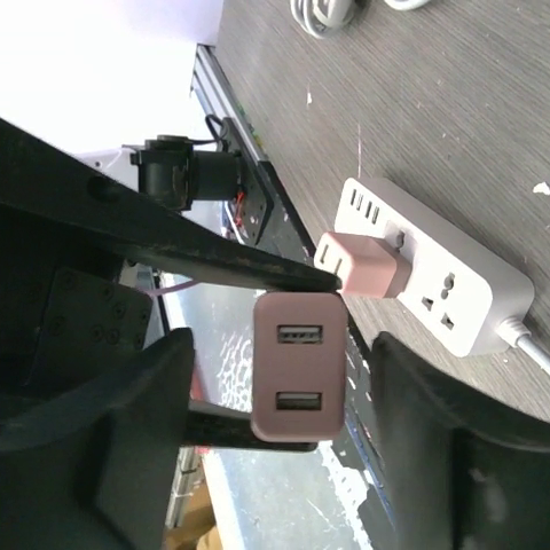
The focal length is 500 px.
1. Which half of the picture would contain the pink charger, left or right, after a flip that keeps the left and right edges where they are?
Right
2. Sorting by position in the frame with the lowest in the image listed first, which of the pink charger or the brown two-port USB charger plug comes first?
The brown two-port USB charger plug
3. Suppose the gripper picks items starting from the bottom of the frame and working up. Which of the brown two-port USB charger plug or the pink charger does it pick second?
The pink charger
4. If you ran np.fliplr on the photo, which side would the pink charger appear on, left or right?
Left
